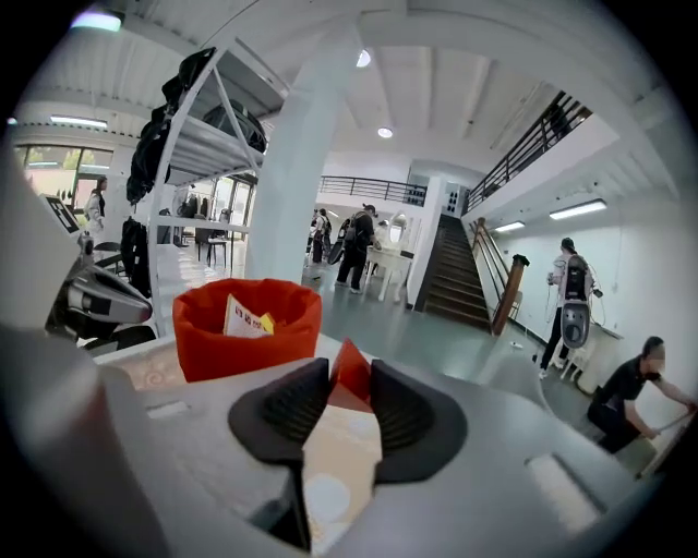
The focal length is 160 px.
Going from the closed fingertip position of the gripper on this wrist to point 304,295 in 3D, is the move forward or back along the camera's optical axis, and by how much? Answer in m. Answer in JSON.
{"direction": "forward", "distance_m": 0.136}

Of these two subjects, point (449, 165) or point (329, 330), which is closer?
point (329, 330)

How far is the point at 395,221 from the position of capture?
11.125 ft

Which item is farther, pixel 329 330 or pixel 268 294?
pixel 329 330

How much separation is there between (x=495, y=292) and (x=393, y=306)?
203.2 centimetres

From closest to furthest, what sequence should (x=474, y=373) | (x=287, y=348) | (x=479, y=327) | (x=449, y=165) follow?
(x=287, y=348)
(x=474, y=373)
(x=479, y=327)
(x=449, y=165)

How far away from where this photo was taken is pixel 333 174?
5792 mm

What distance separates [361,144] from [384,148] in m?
0.85

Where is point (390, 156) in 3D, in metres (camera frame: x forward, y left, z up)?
(5.040, -1.461, 4.440)

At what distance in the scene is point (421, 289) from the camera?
240.6 centimetres

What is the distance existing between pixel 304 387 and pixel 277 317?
0.692 ft

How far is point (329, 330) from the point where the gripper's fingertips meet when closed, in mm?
1557

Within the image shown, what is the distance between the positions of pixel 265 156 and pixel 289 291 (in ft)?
2.72

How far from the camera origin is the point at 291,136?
0.60 m

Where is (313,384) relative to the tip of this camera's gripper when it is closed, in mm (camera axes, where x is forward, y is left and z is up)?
(-25, 14, -6)

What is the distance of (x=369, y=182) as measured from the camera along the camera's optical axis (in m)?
5.57

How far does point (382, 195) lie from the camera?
559.6 cm

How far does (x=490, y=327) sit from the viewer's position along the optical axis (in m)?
2.21

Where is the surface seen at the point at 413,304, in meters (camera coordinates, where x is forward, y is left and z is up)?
(2.488, -1.002, -0.405)

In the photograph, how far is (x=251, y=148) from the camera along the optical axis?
627mm

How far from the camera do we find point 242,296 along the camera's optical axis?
0.792 feet

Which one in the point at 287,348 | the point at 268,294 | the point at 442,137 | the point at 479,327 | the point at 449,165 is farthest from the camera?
the point at 449,165

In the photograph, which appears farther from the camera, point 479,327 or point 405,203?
point 405,203

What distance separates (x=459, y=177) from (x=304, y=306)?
6.76 metres

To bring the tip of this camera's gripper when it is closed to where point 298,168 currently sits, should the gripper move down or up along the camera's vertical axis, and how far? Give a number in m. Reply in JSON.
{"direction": "up", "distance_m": 0.570}

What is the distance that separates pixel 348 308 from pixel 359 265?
984 mm

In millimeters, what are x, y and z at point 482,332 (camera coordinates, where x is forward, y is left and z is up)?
(2127, -2096, -857)
